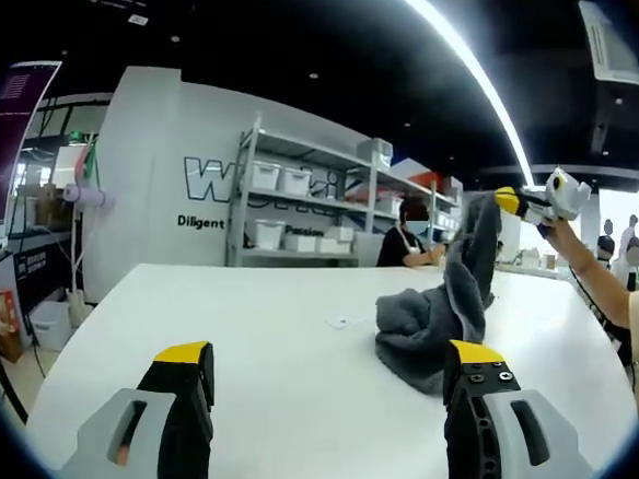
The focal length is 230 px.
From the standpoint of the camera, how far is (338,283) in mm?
798

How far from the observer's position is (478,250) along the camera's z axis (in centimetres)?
28.7

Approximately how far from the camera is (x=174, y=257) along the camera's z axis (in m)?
2.091

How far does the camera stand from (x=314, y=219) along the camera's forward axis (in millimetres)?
3050

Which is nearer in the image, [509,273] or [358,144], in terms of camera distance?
[509,273]

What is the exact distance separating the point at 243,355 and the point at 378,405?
0.594 ft

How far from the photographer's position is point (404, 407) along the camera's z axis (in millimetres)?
183

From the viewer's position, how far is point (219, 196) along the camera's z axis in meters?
2.350

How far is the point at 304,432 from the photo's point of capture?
0.486 feet

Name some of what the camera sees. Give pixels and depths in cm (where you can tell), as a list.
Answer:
- person [410,238]: 164.4 cm
- small white tag [343,322]: 43.8 cm
- white table [257,331]: 35.2 cm
- grey towel [432,319]

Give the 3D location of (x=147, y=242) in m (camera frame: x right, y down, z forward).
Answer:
(-1.744, 0.019, 1.873)

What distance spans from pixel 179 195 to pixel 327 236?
1749 mm

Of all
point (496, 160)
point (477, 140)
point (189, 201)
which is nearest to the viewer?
point (189, 201)

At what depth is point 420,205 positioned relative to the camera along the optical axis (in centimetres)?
160.9

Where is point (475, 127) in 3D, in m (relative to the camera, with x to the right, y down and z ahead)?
(2.388, -1.753, 2.677)

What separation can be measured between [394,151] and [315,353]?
14.214ft

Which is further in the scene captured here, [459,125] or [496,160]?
[496,160]

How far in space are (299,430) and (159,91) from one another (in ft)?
9.636
